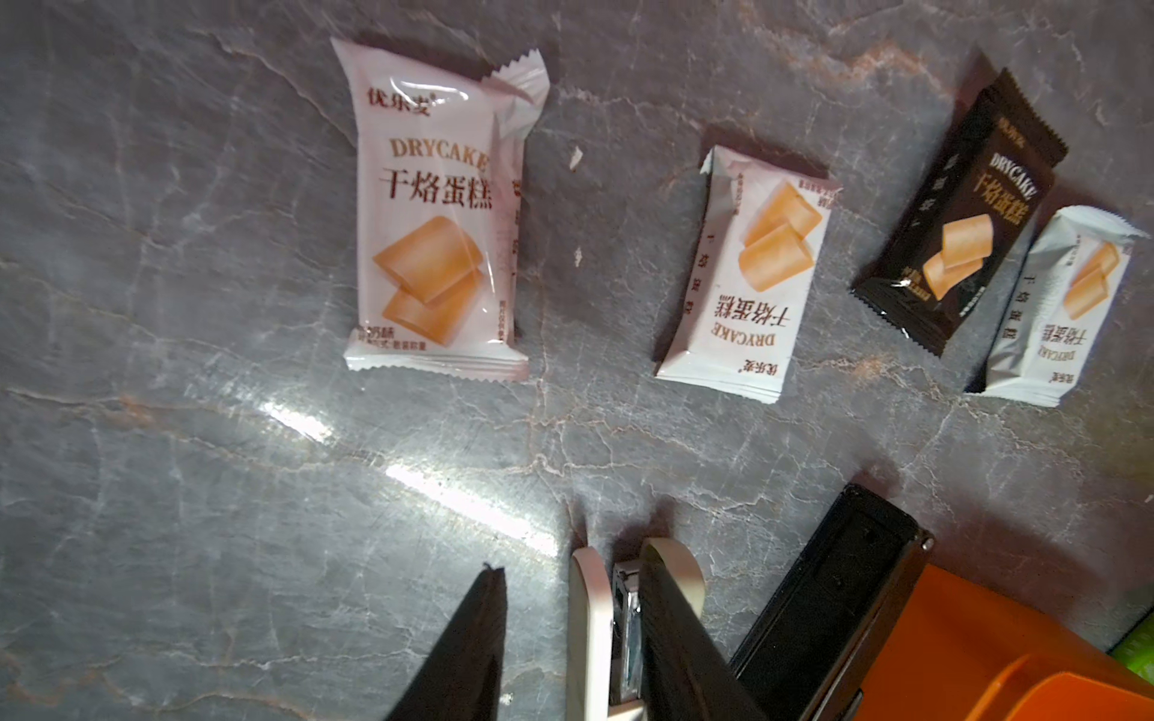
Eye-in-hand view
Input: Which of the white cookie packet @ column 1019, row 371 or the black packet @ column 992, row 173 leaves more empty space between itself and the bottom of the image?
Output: The black packet
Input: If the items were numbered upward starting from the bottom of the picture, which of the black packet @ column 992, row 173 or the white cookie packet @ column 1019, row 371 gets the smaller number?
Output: The white cookie packet
